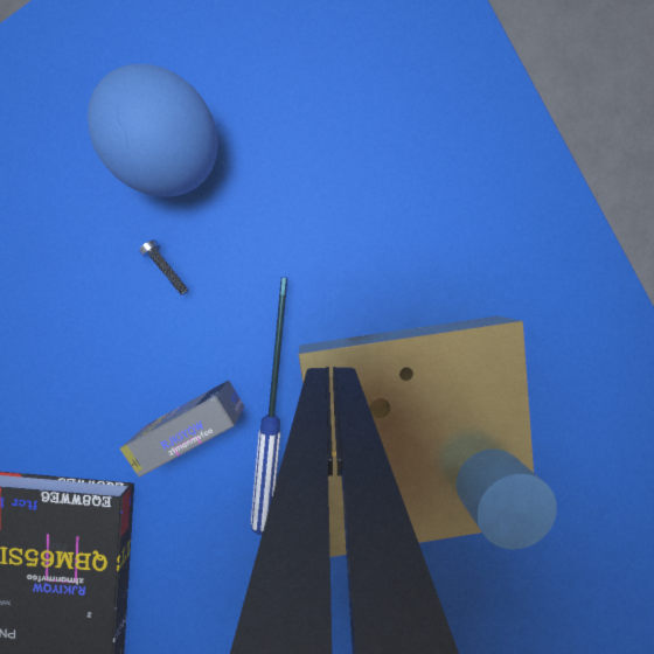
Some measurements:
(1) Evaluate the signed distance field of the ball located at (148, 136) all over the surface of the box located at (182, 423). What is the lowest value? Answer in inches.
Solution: 4.1
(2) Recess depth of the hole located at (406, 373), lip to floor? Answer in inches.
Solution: 0.6
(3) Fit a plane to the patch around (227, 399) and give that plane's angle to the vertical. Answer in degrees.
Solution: 0
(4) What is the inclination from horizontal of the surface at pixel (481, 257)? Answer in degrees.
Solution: 0
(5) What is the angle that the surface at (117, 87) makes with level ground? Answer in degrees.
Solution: 23
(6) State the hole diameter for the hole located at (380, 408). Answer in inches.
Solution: 0.4
